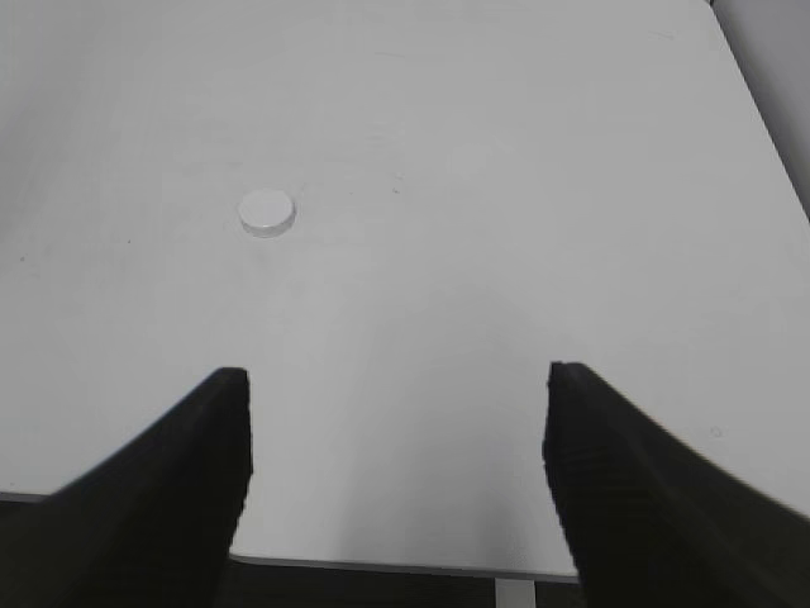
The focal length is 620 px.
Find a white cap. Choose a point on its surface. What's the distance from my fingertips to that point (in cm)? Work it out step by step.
Where the fingertips would meet: pixel (402, 411), depth ≈ 12.1 cm
White cap: pixel (266, 209), depth ≈ 44.4 cm
Ahead = object depth - fingertip depth = 44.4 - 12.1 = 32.3 cm
Right of the fingertips ≈ -10.0 cm
Down from the fingertips ≈ -7.7 cm
Total distance = √(ahead² + right² + down²) = √(32.3² + (-10.0)² + (-7.7)²) = 34.7 cm
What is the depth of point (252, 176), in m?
0.47
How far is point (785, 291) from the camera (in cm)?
42.7
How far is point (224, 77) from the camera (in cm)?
53.5
